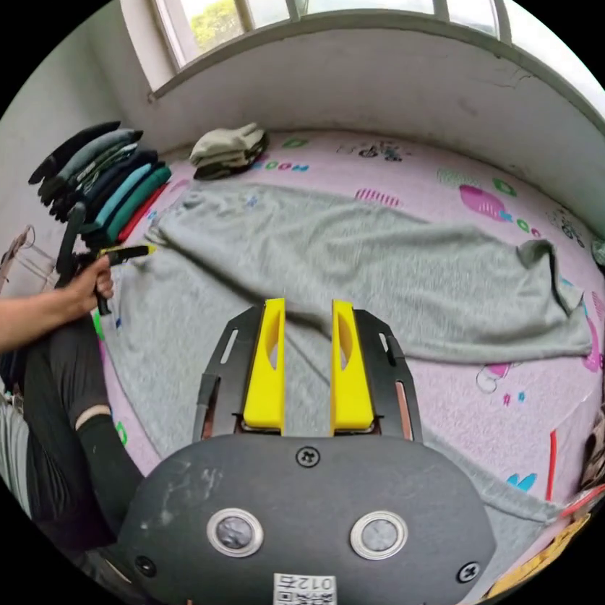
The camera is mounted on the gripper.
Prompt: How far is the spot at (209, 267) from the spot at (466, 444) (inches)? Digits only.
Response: 20.6

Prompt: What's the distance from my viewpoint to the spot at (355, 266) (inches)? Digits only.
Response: 13.2

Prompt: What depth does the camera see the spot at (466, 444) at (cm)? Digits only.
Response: 17.3

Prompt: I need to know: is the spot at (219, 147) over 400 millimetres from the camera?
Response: yep

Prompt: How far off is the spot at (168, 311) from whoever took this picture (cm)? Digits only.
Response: 36.8

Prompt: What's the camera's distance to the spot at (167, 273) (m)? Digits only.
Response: 0.415

